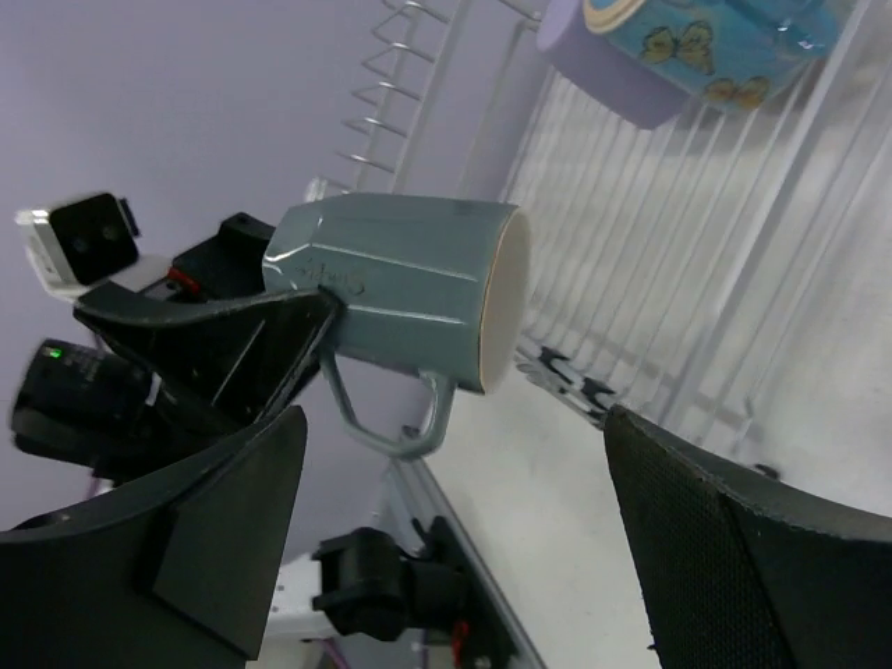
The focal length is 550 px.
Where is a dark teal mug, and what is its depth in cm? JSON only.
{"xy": [428, 272], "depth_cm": 20.3}
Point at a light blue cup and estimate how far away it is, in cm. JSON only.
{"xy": [732, 52], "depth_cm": 29.8}
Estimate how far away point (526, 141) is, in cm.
70.2
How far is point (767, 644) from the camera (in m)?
0.072
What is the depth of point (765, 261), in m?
0.356
